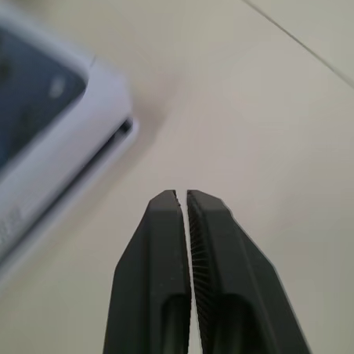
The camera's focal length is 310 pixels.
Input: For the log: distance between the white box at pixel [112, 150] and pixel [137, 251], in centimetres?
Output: 9.5 cm
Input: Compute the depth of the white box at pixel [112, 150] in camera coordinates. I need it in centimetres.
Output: 15.6 cm
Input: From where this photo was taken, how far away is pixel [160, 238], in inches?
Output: 2.7 in
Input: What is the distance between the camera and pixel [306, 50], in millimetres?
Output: 225 mm
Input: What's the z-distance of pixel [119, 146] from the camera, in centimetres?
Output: 16.0 cm
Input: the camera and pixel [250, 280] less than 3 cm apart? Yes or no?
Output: No
